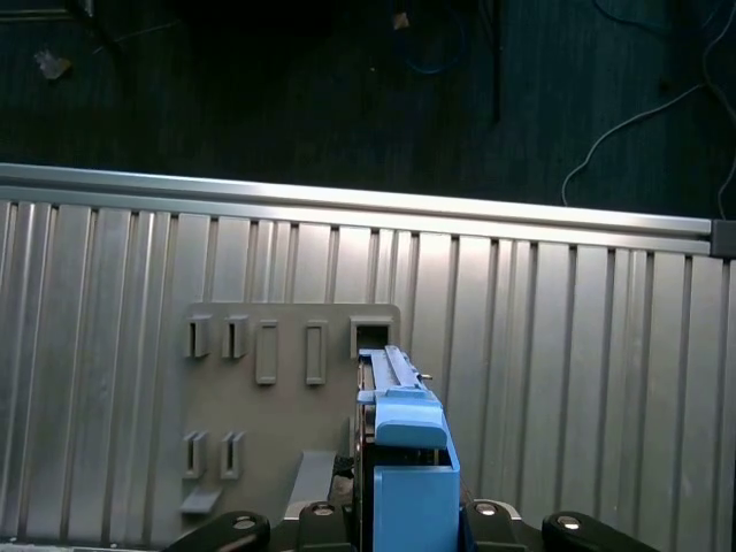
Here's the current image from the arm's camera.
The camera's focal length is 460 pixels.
- the surface at (528, 198) depth estimate (cm): 125
- the surface at (33, 104) → the grey fixture plate at (286, 391) length (cm): 134
- the surface at (110, 39) distance to camera (cm): 126
- range to the grey fixture plate at (286, 391) (cm): 43
- farther object (the surface at (221, 33) | the surface at (179, 392)): surface at (221, 33)
- d(the surface at (137, 28), the surface at (528, 198)) (cm): 120
- the surface at (85, 209) range from camera (cm): 44
